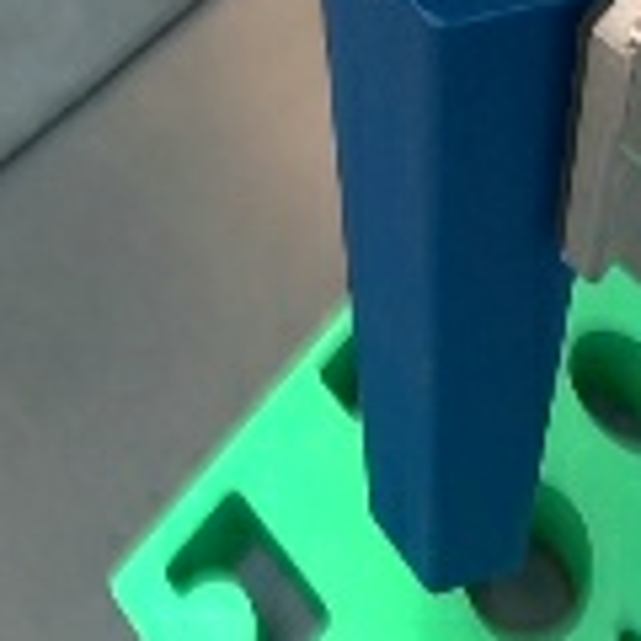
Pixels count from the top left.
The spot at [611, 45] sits 10.5 cm from the camera.
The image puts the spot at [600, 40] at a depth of 10.6 cm.
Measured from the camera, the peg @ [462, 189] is 13.0 cm away.
